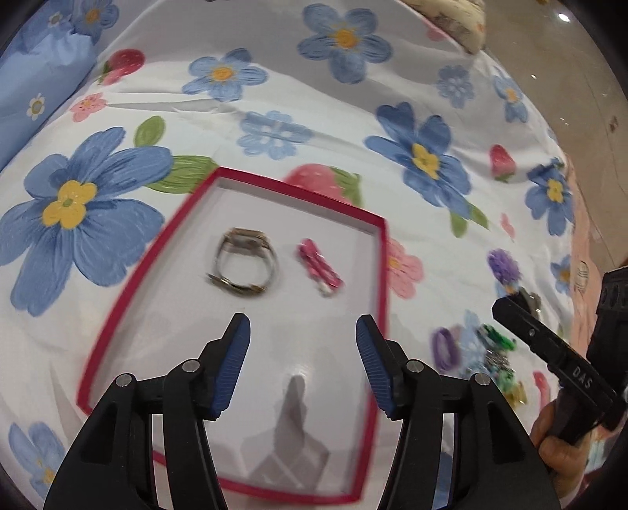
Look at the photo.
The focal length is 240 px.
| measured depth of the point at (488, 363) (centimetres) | 23.1 |
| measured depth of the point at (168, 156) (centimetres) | 26.0 |
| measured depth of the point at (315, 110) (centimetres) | 36.9 |
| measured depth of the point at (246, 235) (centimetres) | 22.0 |
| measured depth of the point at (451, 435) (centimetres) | 16.0 |
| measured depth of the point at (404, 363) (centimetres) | 7.7 |
